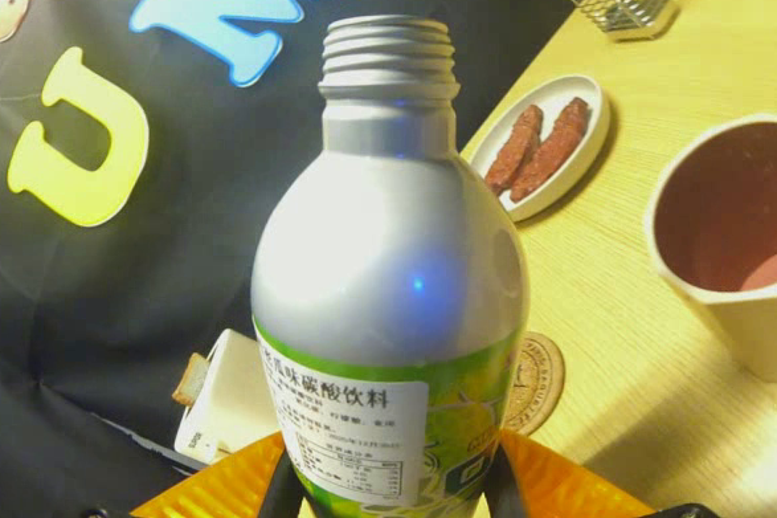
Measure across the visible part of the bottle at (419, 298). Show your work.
Physical size: about 5.7 cm
Opposite edges: (256, 260), (522, 323)
Apparent size = sqrt((522 - 256)^2 + (323 - 260)^2) = 273 px
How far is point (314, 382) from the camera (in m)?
0.083
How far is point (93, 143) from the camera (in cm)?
55.3
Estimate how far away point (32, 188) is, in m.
0.546
